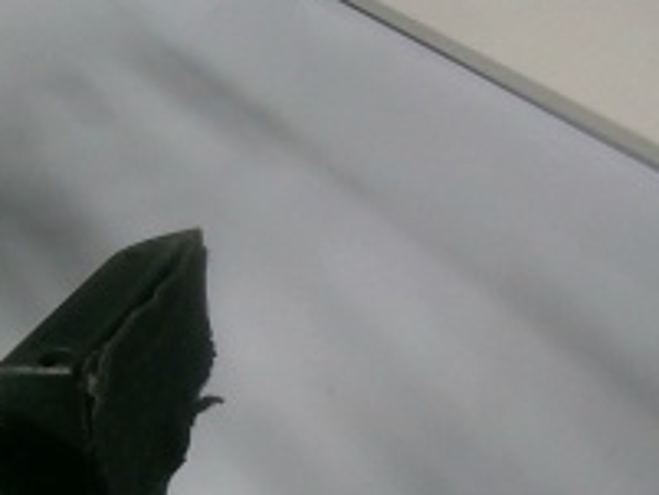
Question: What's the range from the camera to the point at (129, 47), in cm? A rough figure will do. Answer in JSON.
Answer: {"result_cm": 35}

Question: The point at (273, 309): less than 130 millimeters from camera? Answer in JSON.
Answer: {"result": false}

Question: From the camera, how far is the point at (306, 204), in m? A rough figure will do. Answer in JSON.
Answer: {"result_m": 0.27}

